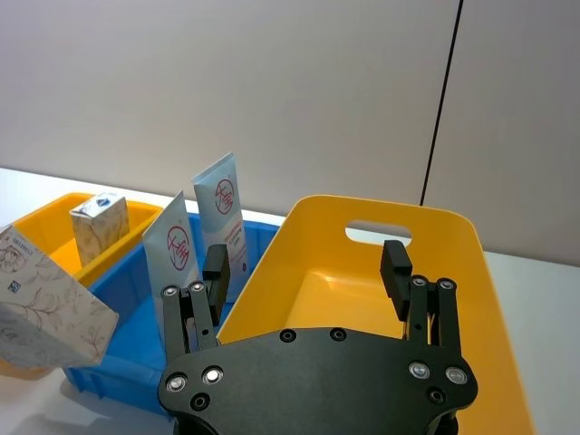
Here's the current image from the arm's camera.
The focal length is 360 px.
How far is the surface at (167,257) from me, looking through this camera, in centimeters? 28.2 cm or so.
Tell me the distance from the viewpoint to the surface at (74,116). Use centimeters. The camera is 67.7 cm from the surface at (74,116).
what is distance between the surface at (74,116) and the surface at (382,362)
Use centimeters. I get 75.7 cm.
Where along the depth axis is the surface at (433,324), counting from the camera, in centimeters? 14.0 cm or so.
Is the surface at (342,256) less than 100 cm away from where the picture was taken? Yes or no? Yes.
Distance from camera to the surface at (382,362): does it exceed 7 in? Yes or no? No.
